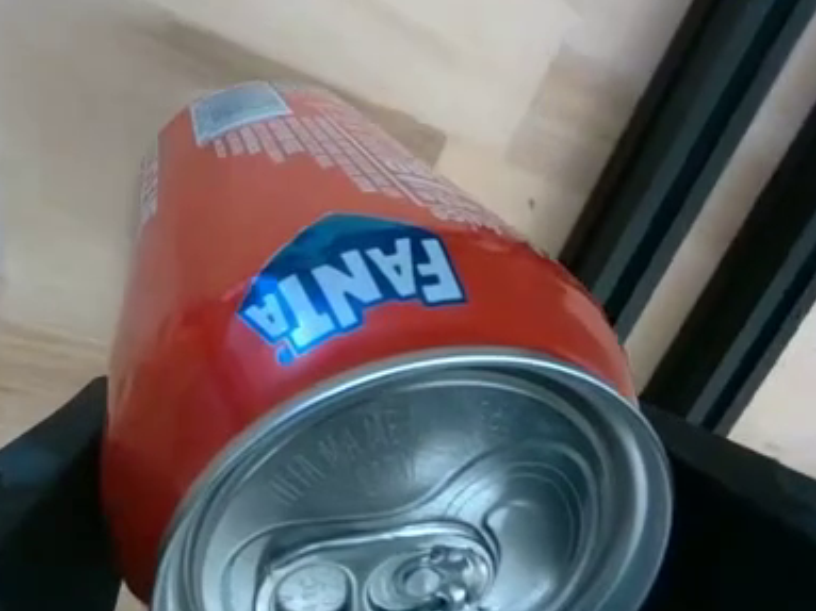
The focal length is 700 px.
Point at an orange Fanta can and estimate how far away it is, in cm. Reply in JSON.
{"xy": [363, 450], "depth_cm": 6.6}
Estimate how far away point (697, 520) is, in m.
0.074
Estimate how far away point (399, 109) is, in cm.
18.3
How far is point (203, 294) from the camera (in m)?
0.072
